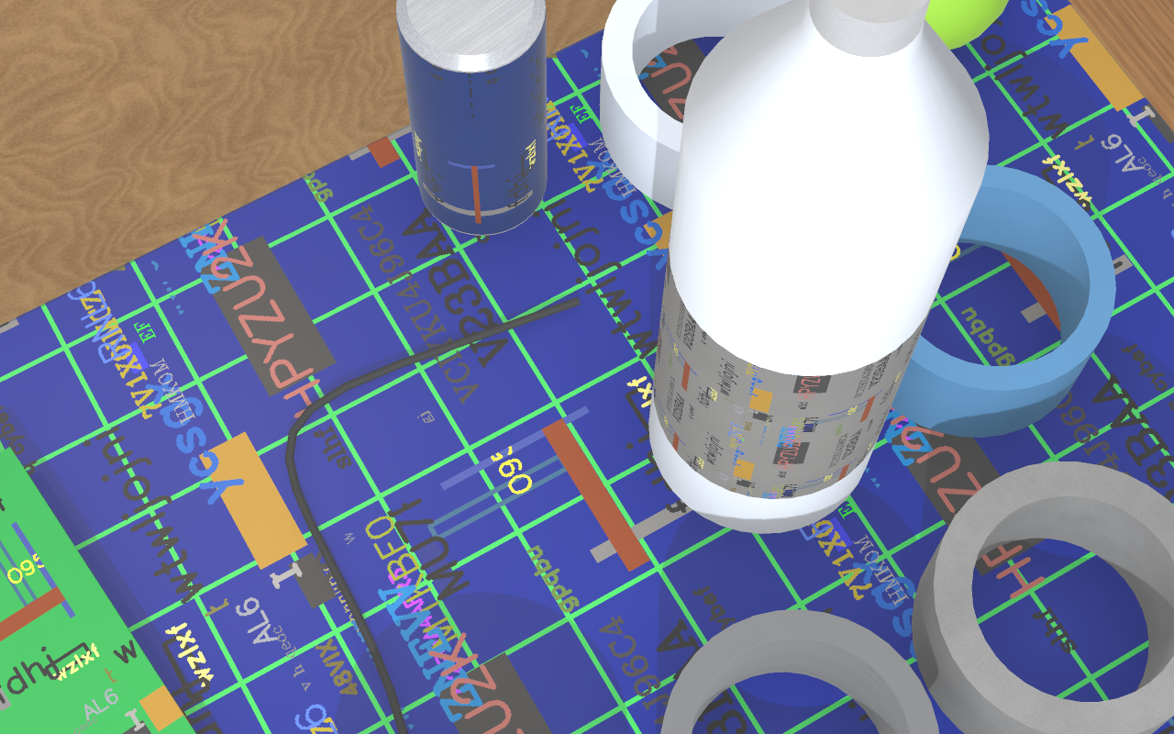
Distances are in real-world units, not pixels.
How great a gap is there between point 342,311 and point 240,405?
0.06 metres

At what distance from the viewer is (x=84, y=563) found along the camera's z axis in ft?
2.45

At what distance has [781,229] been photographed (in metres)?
0.56

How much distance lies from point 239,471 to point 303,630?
2.74 inches

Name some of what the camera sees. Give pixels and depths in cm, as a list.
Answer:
- bottle (806, 251): 55.7 cm
- can (477, 108): 72.5 cm

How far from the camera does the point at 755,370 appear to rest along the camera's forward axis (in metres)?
0.63

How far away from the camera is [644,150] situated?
79.9 centimetres

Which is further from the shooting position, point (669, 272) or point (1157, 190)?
point (1157, 190)

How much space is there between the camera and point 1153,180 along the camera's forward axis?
83.6 centimetres

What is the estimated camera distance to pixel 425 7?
70.6 cm

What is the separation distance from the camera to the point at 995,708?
700mm

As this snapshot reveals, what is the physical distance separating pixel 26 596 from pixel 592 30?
83.2 cm

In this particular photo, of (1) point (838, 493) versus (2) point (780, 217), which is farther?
(1) point (838, 493)

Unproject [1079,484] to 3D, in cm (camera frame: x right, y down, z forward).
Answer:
(17.9, 4.3, 73.1)

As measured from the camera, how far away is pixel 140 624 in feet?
2.48

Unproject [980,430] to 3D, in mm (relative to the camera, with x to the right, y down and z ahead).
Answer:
(154, 25, 783)

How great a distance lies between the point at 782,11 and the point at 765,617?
0.25 metres

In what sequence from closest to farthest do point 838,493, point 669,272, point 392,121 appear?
point 669,272 < point 838,493 < point 392,121
